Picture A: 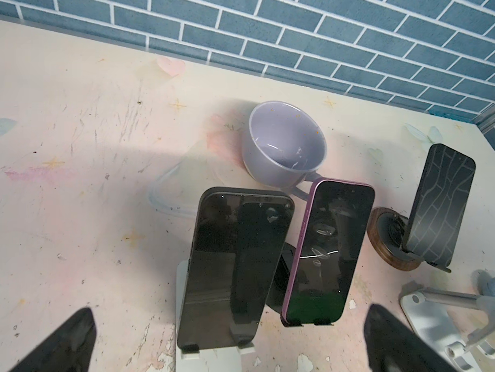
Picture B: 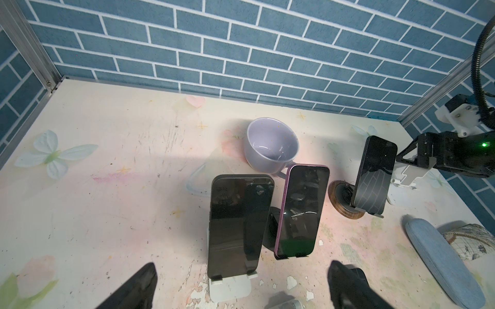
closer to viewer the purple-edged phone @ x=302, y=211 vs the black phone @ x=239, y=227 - The black phone
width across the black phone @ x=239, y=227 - 7.1 centimeters
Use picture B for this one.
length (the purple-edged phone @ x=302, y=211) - 14.5 centimeters
